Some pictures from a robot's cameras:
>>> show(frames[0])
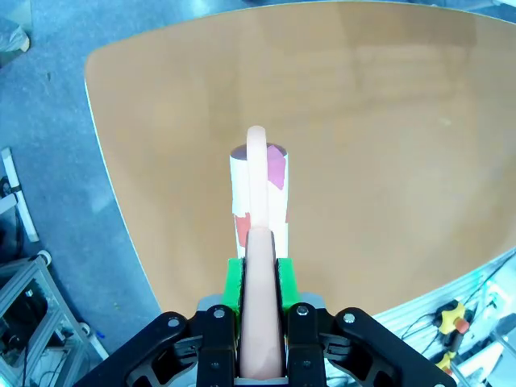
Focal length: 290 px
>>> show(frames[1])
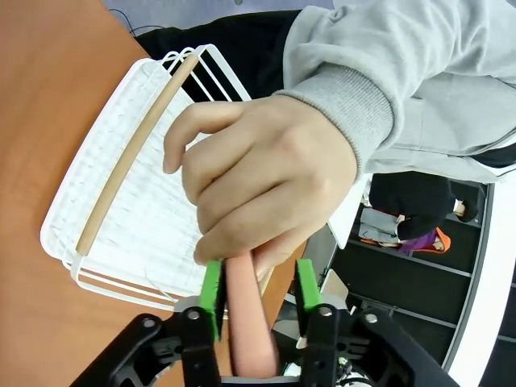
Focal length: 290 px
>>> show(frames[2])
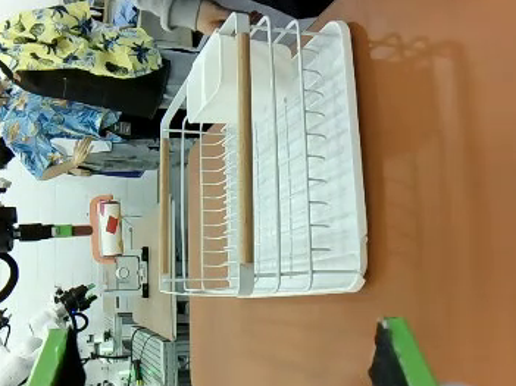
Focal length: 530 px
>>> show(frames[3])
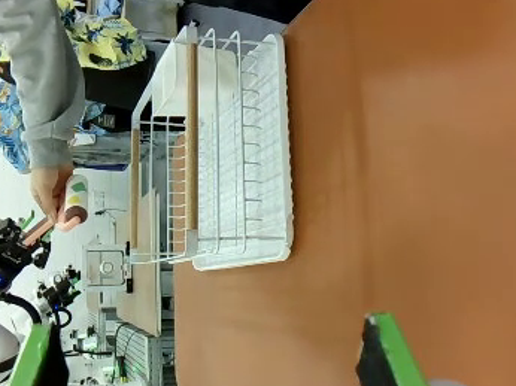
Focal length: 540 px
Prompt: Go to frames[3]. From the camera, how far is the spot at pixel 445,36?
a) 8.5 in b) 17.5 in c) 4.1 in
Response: b) 17.5 in

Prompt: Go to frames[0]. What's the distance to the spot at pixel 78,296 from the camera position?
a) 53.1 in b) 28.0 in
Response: a) 53.1 in

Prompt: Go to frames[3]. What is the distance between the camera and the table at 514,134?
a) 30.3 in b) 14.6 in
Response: b) 14.6 in

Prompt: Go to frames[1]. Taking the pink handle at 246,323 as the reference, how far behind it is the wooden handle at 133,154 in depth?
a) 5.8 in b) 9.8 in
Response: a) 5.8 in

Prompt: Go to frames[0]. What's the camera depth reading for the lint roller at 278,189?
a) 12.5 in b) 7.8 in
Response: b) 7.8 in

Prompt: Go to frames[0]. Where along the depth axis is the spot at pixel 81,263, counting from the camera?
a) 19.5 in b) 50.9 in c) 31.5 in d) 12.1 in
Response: b) 50.9 in

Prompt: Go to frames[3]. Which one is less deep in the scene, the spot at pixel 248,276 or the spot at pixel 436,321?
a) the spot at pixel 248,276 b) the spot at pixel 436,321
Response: b) the spot at pixel 436,321

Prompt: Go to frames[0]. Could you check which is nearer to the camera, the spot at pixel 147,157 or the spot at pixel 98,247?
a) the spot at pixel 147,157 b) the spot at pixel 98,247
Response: a) the spot at pixel 147,157

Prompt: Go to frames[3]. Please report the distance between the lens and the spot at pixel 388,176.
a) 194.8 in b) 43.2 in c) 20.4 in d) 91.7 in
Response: c) 20.4 in

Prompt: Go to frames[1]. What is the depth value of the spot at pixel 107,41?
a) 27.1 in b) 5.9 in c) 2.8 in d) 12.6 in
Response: d) 12.6 in

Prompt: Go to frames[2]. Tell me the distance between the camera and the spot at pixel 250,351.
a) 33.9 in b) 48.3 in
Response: a) 33.9 in

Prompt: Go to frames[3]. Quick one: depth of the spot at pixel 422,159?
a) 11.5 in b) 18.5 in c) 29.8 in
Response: b) 18.5 in

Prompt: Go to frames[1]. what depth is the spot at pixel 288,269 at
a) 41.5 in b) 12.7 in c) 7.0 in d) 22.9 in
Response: a) 41.5 in

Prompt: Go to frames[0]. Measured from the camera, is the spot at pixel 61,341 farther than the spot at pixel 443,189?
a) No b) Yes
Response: b) Yes

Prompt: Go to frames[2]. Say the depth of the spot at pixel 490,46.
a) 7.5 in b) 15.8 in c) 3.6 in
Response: b) 15.8 in

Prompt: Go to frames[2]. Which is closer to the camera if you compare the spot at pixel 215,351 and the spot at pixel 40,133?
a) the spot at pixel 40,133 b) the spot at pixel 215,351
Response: b) the spot at pixel 215,351

